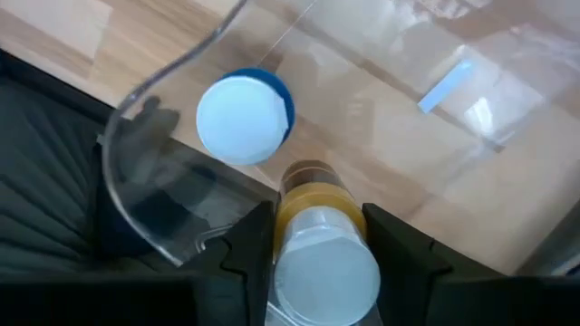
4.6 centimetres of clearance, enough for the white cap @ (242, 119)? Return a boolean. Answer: true
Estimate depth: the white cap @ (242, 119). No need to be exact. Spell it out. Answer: nine centimetres
